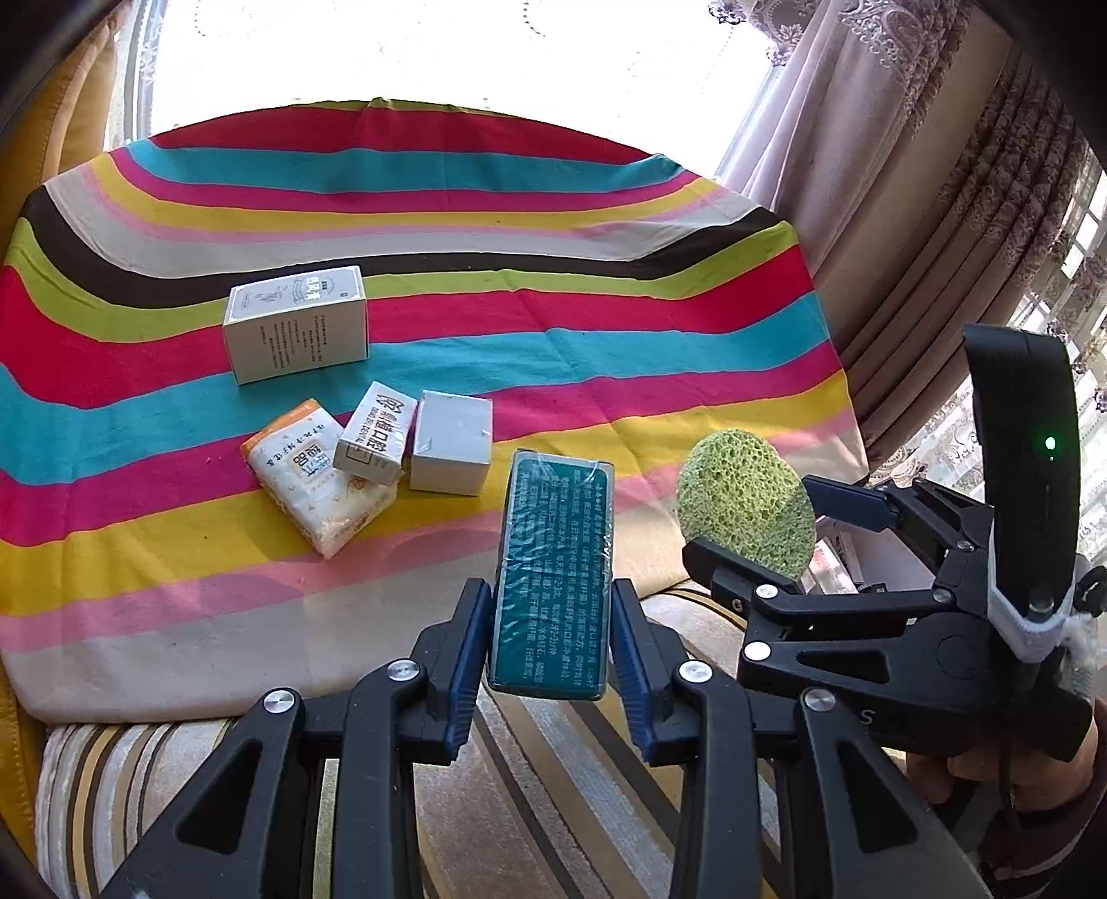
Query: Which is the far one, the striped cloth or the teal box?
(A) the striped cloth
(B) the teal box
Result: (A)
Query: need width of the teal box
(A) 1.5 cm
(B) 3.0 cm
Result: (B)
